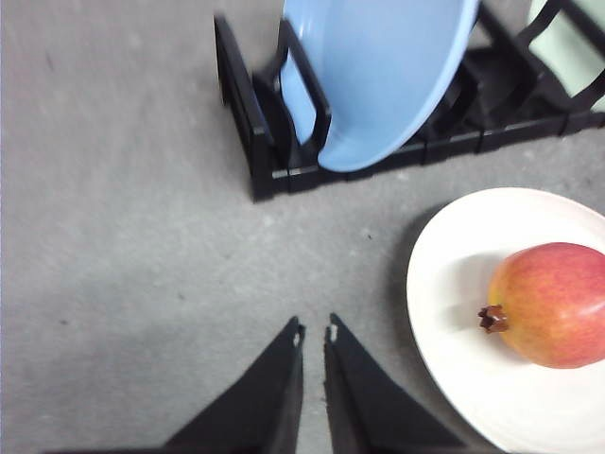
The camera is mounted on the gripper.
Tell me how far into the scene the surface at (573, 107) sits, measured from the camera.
Somewhere near 40.2 cm.
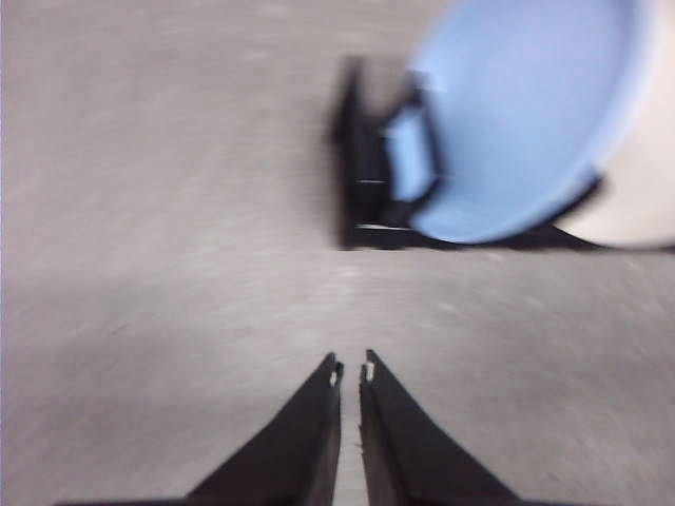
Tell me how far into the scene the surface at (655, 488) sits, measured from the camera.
Somewhere near 31.0 cm.
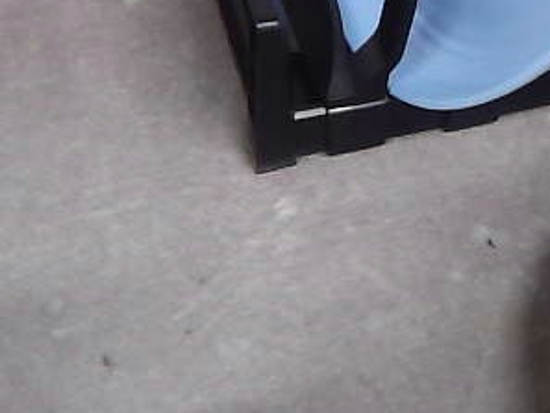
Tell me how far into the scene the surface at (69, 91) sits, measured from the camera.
Somewhere near 35.3 cm.
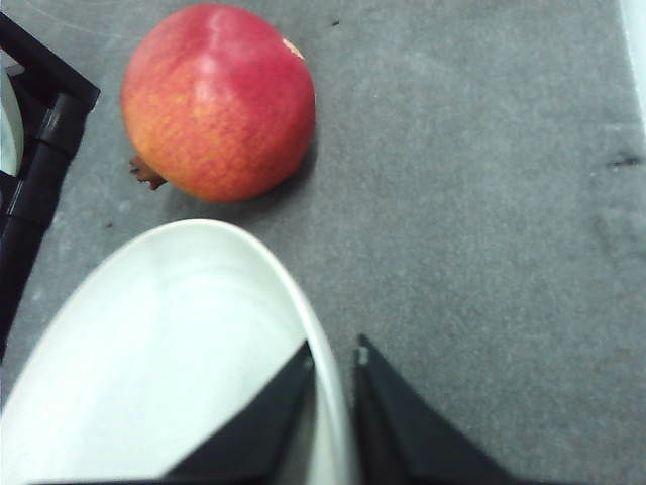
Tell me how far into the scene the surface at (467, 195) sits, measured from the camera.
Somewhere near 18.3 cm.
